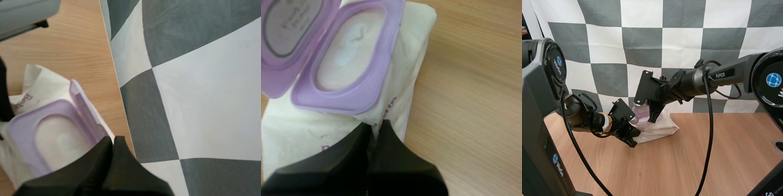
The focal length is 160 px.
<question>How far would I have to move to get from the point at (461, 135) to the point at (441, 35) in a straight line in cm? Tell me briefly.</question>
<answer>Around 14.2 cm.</answer>
<question>nearer the camera? the point at (459, 185) or the point at (434, 63)
Tell me briefly.</question>
<answer>The point at (459, 185) sits closer.</answer>
<question>Let me know the depth of the point at (462, 31). (Unit: cm) Tell me briefly.</question>
<answer>Estimated at 22.5 cm.</answer>
<question>Depth estimate for the point at (449, 46), please. (Unit: cm) Tell me briefly.</question>
<answer>21.2 cm.</answer>
<question>How far off is the point at (434, 63) from the point at (449, 46) in cm? Tell me briefly.</question>
<answer>Roughly 3.8 cm.</answer>
<question>Which is further off, the point at (441, 35) or the point at (508, 166)? Tell me briefly.</question>
<answer>I think the point at (441, 35).</answer>
